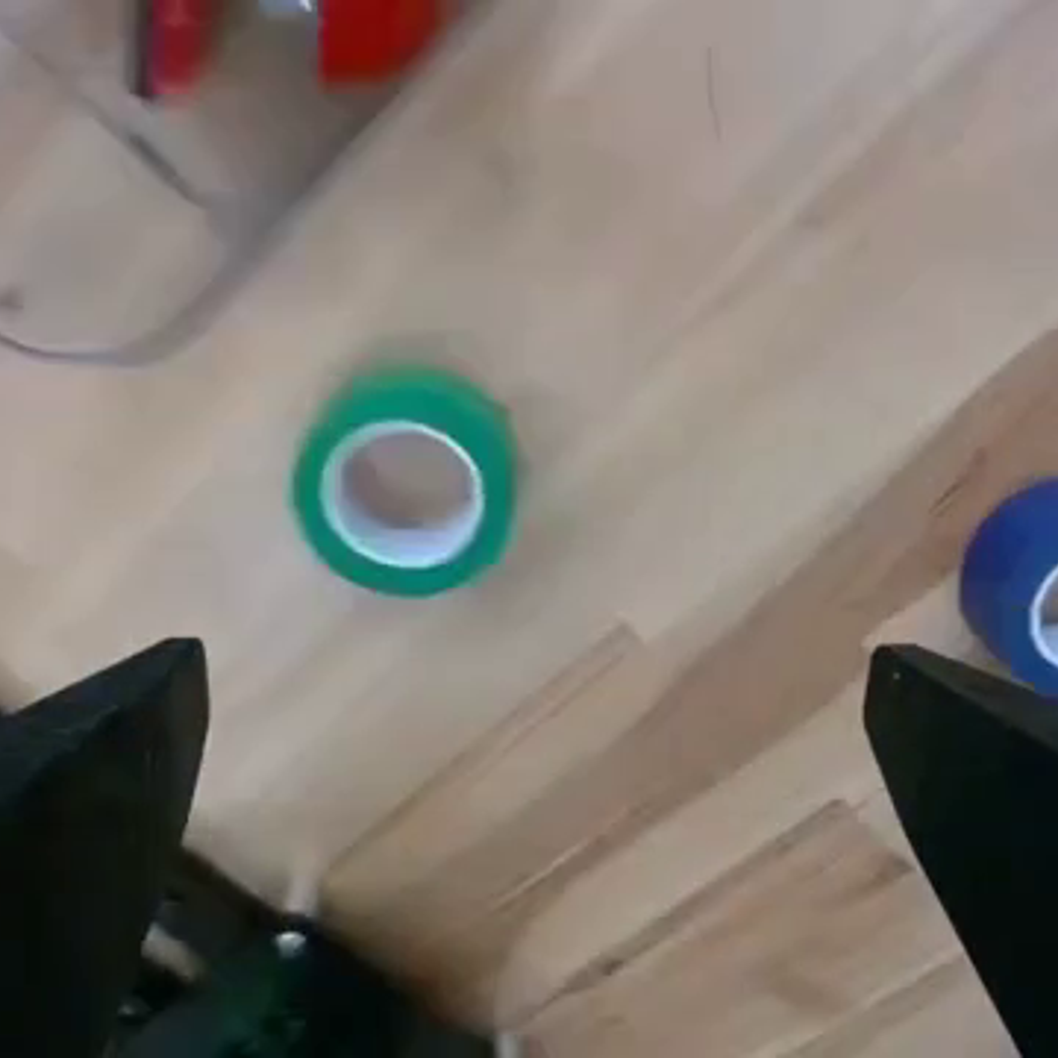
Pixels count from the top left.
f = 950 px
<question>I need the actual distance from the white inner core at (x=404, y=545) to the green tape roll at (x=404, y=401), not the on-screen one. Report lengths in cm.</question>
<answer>4.0 centimeters.</answer>
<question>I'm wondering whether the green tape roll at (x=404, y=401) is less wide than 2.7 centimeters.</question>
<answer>No.</answer>
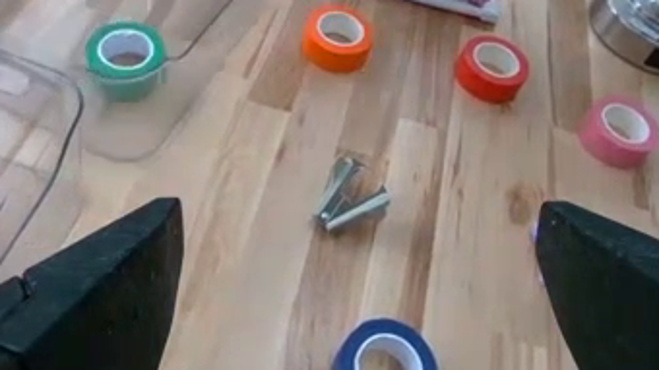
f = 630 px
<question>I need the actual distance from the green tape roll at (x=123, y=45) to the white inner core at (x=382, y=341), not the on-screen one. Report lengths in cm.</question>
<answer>29.7 centimeters.</answer>
